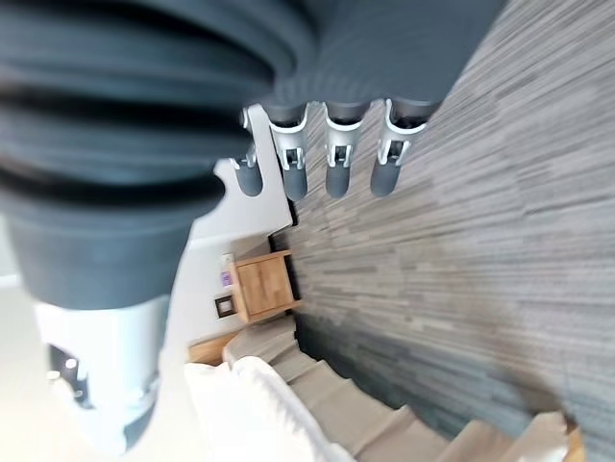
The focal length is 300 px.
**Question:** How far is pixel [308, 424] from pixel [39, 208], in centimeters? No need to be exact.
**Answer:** 98 centimeters

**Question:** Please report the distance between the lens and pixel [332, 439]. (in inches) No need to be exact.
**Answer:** 32 inches

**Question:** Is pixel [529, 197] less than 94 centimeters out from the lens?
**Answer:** yes

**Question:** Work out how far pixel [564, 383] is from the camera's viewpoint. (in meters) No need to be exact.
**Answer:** 0.67 meters

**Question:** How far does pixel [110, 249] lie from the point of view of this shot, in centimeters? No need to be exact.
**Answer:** 7 centimeters

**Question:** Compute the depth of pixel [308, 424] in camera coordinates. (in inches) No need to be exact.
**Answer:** 35 inches

